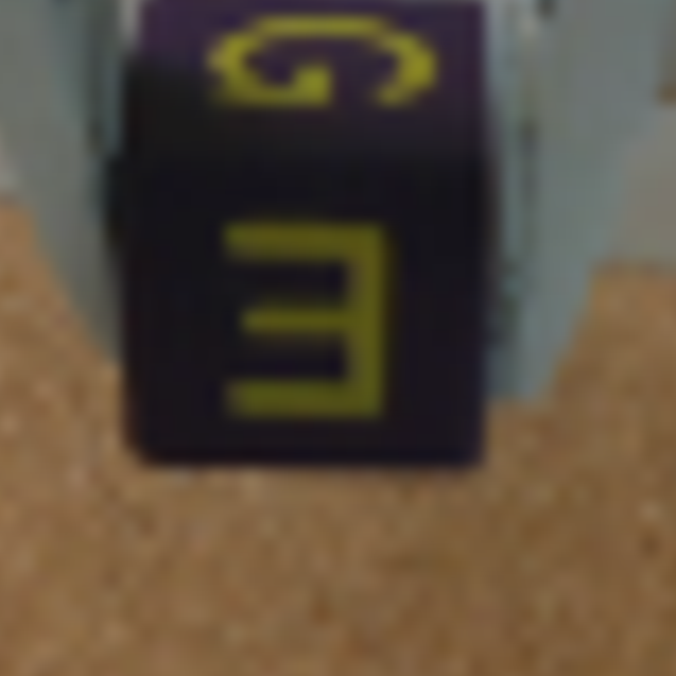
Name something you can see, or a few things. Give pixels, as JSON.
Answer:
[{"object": "purple block", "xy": [338, 234]}]

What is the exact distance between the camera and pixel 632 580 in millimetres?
387

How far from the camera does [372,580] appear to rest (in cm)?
39.5

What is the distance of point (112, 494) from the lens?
419 mm

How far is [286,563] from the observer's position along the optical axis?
1.314 ft

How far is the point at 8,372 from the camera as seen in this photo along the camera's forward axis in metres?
0.448

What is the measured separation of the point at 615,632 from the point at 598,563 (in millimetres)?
18

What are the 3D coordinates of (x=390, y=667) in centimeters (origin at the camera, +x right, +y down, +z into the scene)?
(1.1, 6.8, 38.0)

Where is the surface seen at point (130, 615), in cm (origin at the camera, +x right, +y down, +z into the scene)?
(-4.5, 6.0, 39.6)

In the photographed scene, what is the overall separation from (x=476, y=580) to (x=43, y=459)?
108 mm

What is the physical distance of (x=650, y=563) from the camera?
0.390m

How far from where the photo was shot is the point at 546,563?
0.393 m

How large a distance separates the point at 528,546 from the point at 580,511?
0.015 meters

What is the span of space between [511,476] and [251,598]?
0.064 metres

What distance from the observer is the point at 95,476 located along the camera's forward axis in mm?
423
